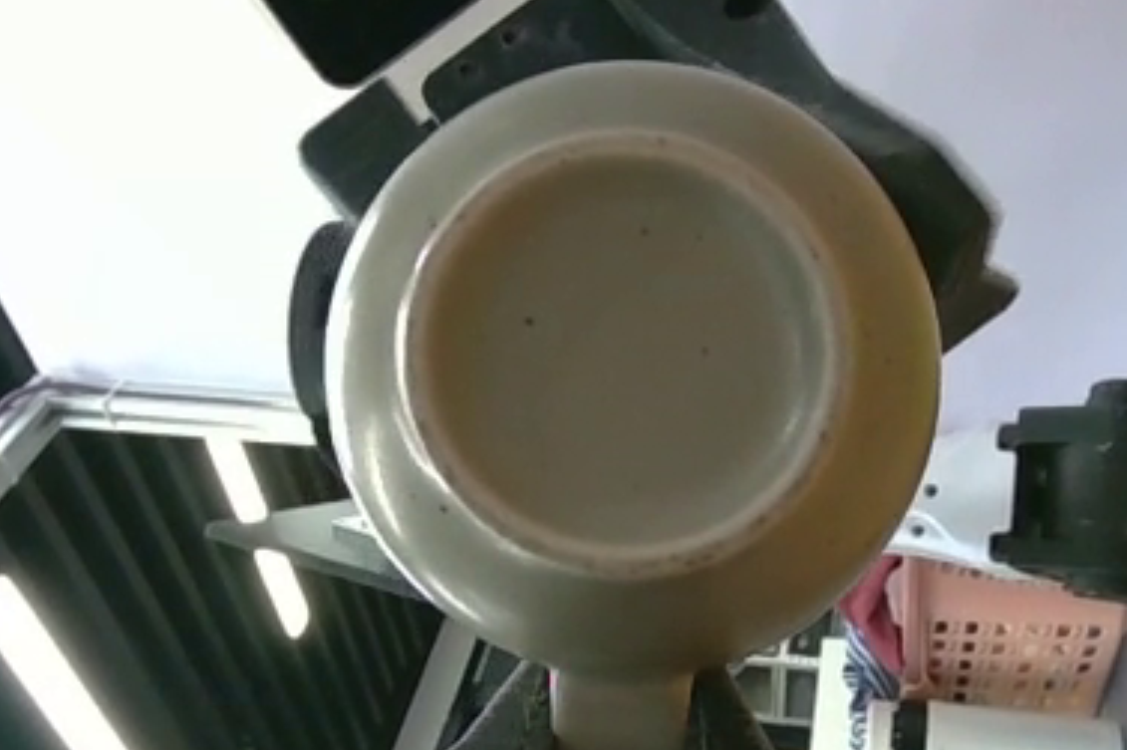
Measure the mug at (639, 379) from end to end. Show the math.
True size ≈ 5.8 cm
Edges: (471, 107), (793, 629)
Size in pixels = √((793 − 471)² + (629 − 107)²) = 613 px
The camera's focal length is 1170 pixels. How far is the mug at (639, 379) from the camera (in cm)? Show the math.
Distance = focal length × true size / size in pixels = 1170 × 5.8 / 613 = 11.1 cm
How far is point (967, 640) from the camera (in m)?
0.908
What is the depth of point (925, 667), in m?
0.923
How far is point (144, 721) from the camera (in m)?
3.170
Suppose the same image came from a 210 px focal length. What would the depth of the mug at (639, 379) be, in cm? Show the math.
Distance = focal length × true size / size in pixels = 210 × 5.8 / 613 = 2.0 cm
